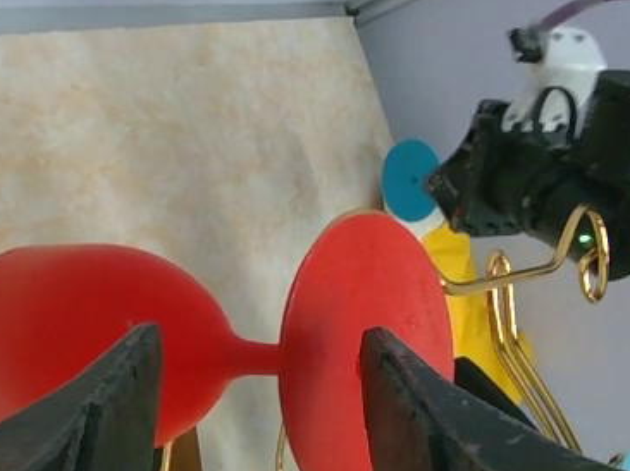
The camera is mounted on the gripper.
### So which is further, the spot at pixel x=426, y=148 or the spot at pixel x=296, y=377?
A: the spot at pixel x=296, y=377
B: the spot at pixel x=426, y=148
B

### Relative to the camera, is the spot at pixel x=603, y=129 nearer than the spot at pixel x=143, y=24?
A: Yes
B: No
A

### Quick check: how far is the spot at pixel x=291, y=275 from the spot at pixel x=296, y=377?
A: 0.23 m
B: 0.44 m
B

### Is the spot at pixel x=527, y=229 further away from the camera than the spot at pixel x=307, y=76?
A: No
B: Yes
A

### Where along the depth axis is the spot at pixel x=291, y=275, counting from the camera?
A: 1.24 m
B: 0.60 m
B

